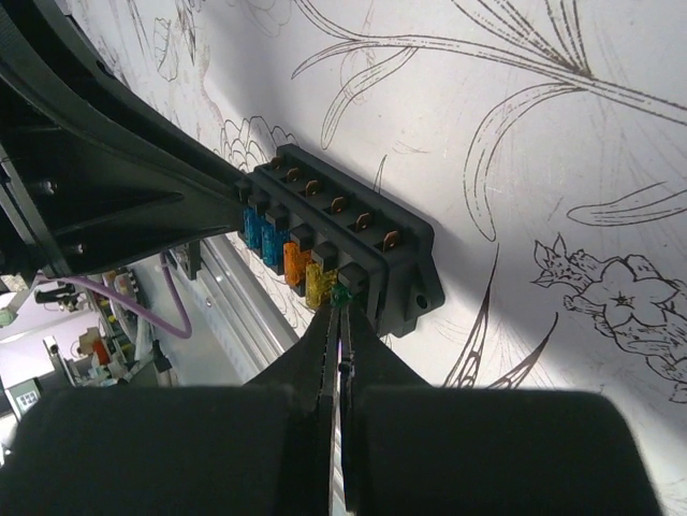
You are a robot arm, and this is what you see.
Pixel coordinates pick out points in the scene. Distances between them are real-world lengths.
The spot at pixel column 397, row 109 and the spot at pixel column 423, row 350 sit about 9.6 cm from each other.
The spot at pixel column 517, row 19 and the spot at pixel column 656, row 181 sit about 5.0 cm from each other.
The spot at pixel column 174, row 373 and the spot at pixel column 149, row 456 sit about 85.0 cm from each other.
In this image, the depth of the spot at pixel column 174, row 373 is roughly 79.6 cm.
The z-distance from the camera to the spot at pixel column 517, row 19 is 10.2 cm.
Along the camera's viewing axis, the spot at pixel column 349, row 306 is 13.4 cm out.
